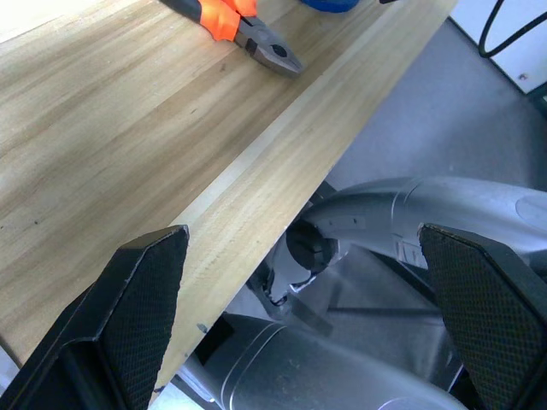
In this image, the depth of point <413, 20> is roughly 34.9 cm.
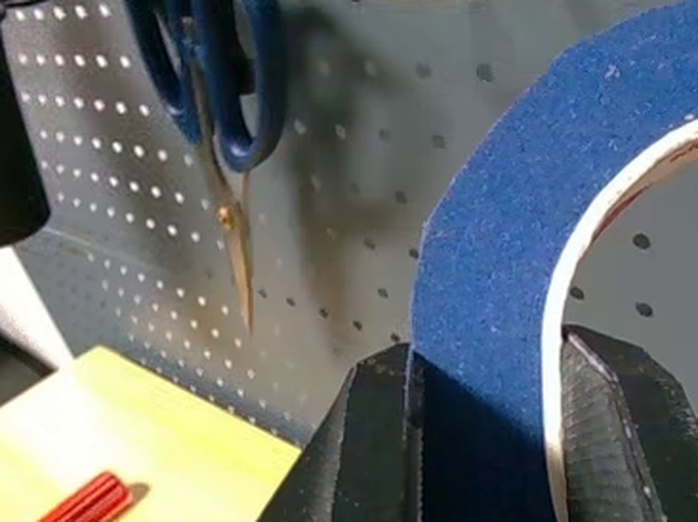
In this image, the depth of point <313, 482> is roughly 7.2 cm.
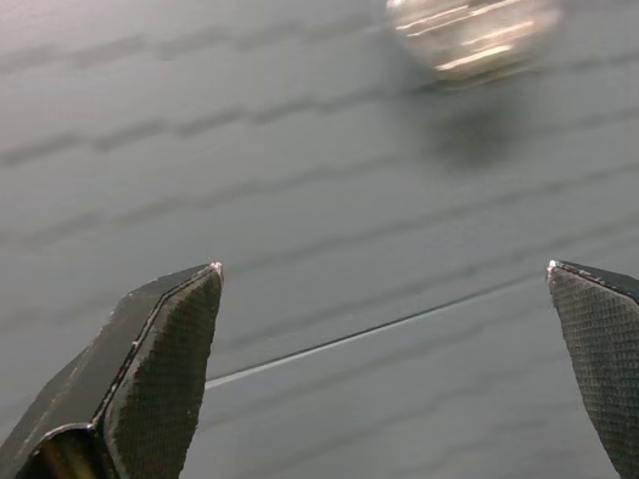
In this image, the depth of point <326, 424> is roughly 20.7 cm.
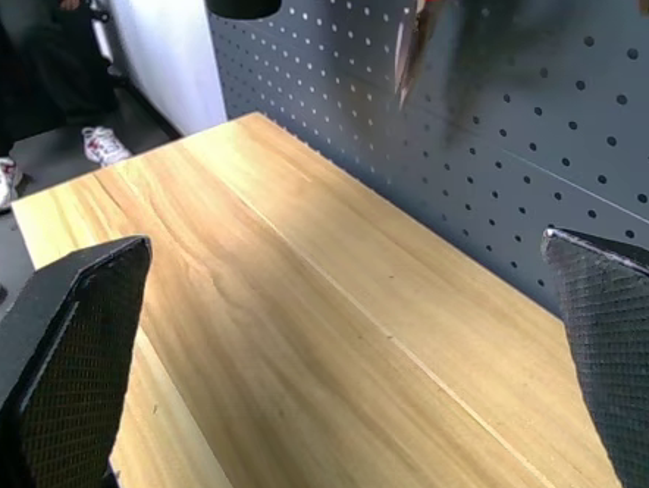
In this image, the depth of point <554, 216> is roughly 39.2 cm.
